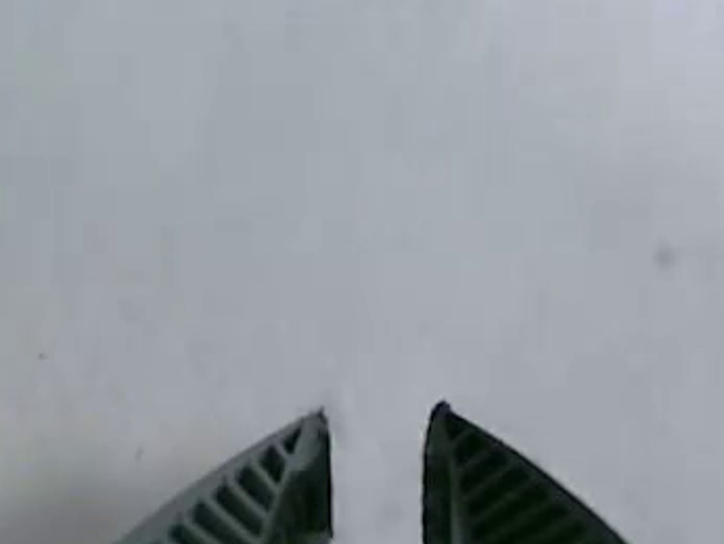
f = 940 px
**Question:** How far from the camera would you say the point at (453,1) is, in m?
**Answer:** 0.190 m

**Question:** Guess how far the point at (386,273) is from the lens. Report lengths in m.
**Answer:** 0.170 m

**Question:** Range to the point at (105,47), in m?
**Answer:** 0.176 m

